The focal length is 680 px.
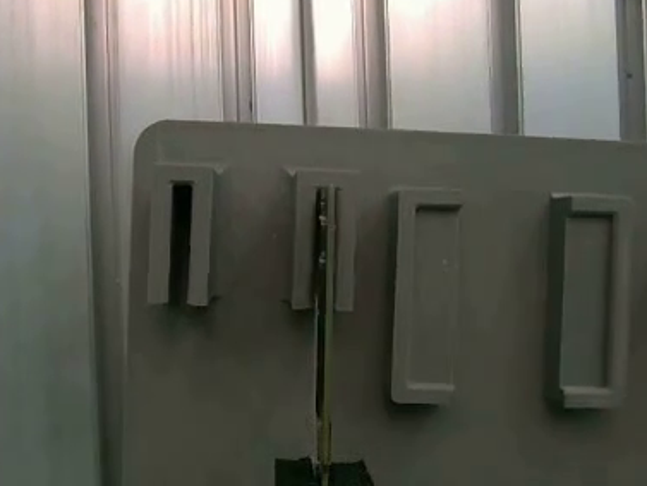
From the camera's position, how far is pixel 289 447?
7.57 inches

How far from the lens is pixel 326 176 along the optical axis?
182 mm

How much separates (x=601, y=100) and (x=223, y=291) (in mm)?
126

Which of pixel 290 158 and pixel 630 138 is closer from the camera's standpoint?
pixel 290 158

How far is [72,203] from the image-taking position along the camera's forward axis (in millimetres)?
193

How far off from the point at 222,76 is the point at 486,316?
103 millimetres

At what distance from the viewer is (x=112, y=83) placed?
19.6 centimetres

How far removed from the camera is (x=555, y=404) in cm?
19.7

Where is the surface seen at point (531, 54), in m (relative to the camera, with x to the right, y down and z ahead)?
(0.062, -0.056, 0.206)

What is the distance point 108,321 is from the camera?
193mm

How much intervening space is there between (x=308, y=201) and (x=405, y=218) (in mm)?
28

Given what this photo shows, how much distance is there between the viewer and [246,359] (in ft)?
0.625

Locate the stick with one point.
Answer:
(325, 323)

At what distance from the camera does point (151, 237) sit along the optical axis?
0.173 m

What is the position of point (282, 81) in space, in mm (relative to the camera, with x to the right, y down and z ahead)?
(-12, -47, 199)

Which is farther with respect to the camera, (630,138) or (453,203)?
(630,138)

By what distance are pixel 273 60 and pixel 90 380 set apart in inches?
4.23
